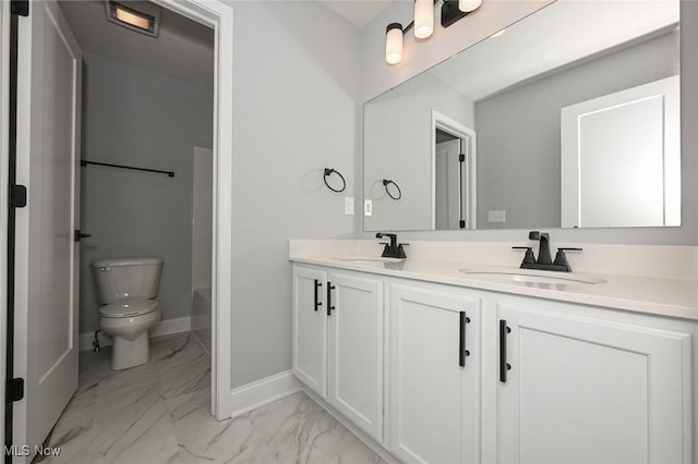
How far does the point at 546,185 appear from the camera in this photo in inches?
47.7

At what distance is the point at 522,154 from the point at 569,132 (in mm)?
179

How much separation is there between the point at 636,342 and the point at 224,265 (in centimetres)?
149

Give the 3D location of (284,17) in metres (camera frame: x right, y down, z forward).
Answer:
(-0.38, -1.25, 1.70)

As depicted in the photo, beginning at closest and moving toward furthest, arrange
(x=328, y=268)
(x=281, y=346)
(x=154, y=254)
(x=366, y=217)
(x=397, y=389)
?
(x=397, y=389) → (x=328, y=268) → (x=281, y=346) → (x=366, y=217) → (x=154, y=254)

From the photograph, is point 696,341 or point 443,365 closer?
point 696,341

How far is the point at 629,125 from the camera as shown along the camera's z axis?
1013 millimetres

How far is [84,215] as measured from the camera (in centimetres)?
230

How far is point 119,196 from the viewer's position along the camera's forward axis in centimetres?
245

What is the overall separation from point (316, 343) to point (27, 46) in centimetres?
170

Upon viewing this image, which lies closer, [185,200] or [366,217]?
[366,217]

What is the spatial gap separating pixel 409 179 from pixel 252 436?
1572 millimetres

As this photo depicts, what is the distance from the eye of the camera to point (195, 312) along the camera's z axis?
2.62 meters

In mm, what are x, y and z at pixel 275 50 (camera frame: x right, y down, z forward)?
(-419, -1034, 1661)

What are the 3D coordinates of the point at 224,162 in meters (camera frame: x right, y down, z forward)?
(-0.62, -0.35, 1.46)

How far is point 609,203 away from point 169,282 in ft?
10.2

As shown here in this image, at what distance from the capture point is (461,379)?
34.4 inches

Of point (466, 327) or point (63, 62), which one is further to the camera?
point (63, 62)

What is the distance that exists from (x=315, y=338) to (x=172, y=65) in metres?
2.61

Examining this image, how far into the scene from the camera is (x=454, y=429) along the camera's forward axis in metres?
0.90

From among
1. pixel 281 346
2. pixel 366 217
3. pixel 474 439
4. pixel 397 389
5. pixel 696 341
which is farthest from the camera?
pixel 366 217

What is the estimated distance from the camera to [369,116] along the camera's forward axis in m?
2.02

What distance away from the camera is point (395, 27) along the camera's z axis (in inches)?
67.9
